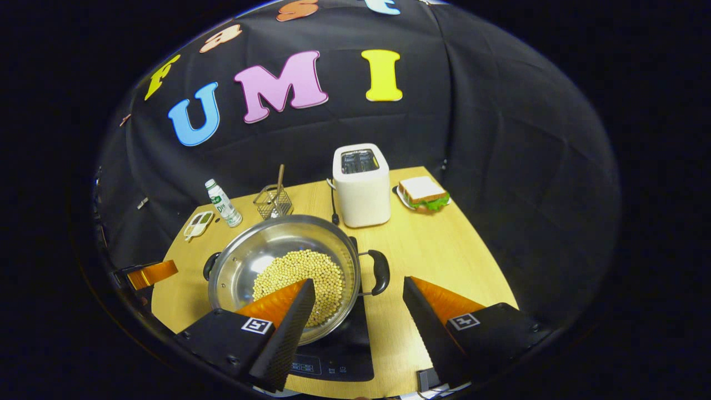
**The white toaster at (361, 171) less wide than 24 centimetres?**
yes

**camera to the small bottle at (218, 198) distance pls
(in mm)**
roughly 459 millimetres

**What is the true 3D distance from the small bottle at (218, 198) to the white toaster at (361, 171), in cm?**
roughly 48.1 centimetres

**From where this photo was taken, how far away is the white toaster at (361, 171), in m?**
roughly 0.377 metres

